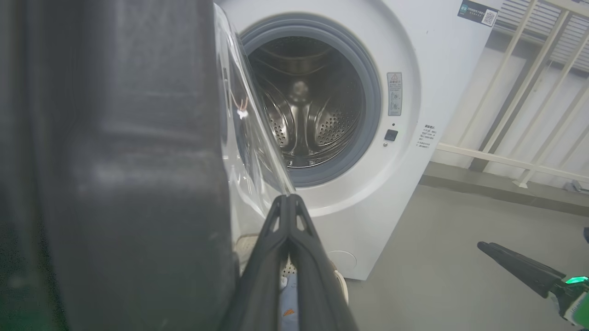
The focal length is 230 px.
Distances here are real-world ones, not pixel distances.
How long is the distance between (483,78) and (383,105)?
99.1 cm

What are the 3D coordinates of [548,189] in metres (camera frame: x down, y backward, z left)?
(0.161, -1.229, -1.438)

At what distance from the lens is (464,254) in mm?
830

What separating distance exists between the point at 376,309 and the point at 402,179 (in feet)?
1.209

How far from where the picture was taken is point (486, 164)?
1307 mm

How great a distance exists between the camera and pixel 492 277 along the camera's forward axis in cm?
75.0

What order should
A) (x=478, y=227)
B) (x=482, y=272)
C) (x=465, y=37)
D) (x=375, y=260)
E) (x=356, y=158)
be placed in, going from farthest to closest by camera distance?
1. (x=478, y=227)
2. (x=482, y=272)
3. (x=375, y=260)
4. (x=356, y=158)
5. (x=465, y=37)

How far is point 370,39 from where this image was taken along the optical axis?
362 millimetres

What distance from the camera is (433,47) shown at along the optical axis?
35.3cm

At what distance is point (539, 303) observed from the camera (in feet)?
2.204

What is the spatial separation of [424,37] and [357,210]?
358 millimetres

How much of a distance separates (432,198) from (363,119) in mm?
955

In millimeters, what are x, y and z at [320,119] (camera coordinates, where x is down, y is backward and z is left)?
(-87, -482, -56)

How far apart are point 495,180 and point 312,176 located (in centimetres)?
139.5

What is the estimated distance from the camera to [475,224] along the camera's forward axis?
3.323ft

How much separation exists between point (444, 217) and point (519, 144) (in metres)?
0.623

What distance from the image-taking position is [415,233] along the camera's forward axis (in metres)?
0.892

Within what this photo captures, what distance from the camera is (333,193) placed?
0.523 metres

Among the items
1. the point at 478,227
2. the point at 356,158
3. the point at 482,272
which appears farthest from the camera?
the point at 478,227

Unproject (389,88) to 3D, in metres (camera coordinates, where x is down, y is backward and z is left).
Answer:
(-0.131, -0.412, -0.174)

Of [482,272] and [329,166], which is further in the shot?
[482,272]

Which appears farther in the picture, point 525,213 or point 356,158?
point 525,213

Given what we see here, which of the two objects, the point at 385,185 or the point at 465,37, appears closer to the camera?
the point at 465,37
